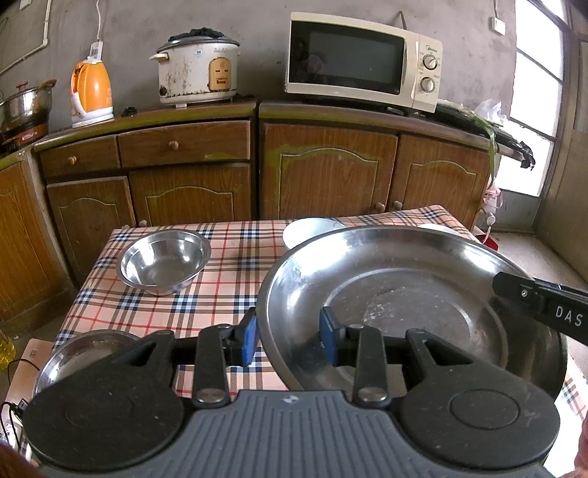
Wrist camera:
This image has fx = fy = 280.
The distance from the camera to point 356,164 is 72 cm.
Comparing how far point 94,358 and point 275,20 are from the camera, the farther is point 275,20.
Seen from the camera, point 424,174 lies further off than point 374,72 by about 11 cm.
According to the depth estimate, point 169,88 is 68 cm from the camera.
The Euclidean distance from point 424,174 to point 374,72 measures 34 cm.
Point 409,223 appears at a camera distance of 67 cm.
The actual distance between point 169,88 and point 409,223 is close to 82 cm.
